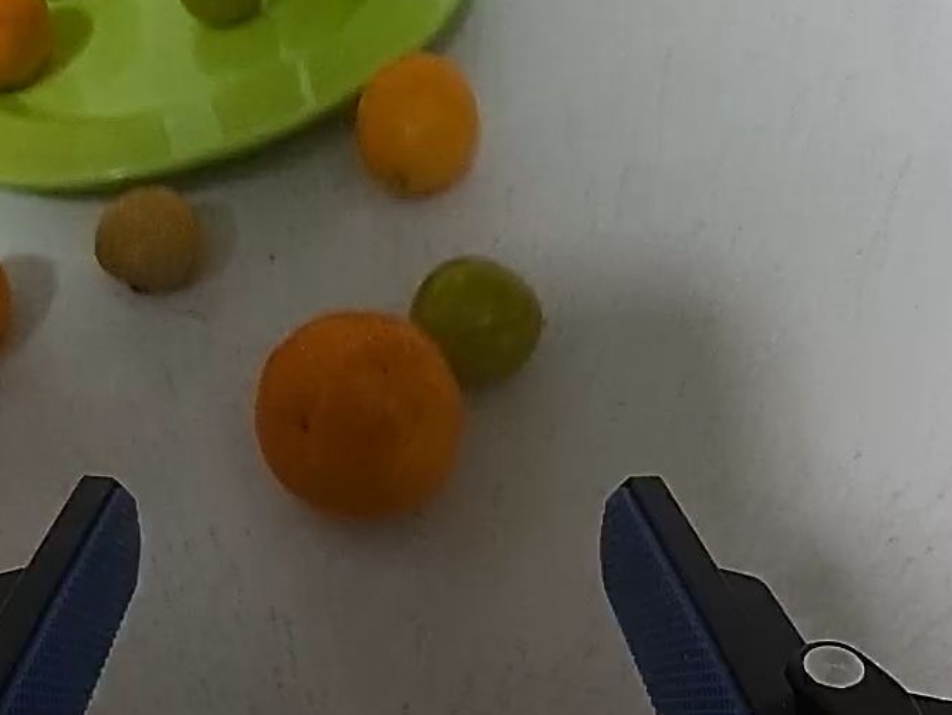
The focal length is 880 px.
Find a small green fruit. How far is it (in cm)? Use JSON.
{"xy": [475, 320], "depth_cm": 17.9}
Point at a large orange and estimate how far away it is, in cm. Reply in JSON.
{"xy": [360, 417], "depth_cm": 15.5}
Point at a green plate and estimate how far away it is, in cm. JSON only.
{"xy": [398, 16], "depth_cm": 26.2}
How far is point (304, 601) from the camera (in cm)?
16.6
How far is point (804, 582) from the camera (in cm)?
15.4
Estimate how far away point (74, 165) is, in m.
0.233
